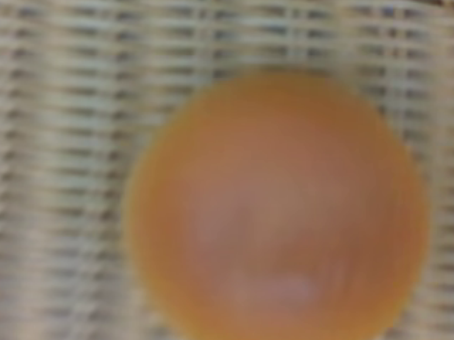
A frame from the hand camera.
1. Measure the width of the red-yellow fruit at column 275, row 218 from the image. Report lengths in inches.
Maybe 2.6 inches.
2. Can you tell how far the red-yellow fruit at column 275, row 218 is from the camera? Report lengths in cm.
It's about 17.3 centimetres away.
